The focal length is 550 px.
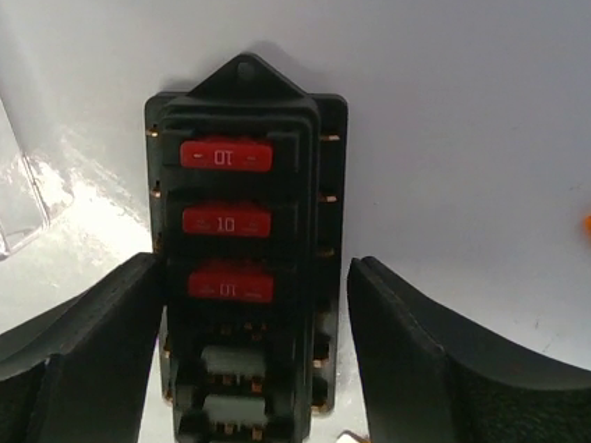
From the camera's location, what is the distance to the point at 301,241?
0.126m

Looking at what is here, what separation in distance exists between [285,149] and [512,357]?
61 mm

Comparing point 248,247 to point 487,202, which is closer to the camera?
point 248,247

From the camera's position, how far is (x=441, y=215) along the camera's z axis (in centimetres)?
15.3

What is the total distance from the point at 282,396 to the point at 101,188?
2.99 inches

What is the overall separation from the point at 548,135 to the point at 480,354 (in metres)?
0.084

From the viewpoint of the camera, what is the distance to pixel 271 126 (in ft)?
0.387

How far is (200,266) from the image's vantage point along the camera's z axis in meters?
0.127

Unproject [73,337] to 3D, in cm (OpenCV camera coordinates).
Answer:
(-3.5, 1.8, 8.4)

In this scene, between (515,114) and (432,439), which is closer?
(432,439)

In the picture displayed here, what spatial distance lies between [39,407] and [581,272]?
0.144 meters

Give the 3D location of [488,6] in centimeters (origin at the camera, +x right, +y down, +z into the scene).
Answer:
(4.7, -5.3, 13.4)

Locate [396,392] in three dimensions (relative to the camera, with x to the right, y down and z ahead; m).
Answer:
(0.019, 0.032, 0.104)

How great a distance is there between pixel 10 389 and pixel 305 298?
80 millimetres

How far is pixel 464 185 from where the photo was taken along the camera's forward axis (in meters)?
0.150

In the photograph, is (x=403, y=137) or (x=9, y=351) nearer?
(x=9, y=351)

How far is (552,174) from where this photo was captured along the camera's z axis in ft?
0.485

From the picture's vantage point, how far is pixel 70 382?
0.076 metres

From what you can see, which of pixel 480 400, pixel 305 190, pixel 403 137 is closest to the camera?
pixel 480 400

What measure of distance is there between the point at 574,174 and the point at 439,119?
3.9 cm

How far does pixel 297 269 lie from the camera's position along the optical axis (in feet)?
0.418

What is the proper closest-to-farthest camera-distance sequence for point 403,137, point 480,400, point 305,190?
point 480,400 < point 305,190 < point 403,137

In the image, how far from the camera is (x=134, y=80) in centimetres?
14.3
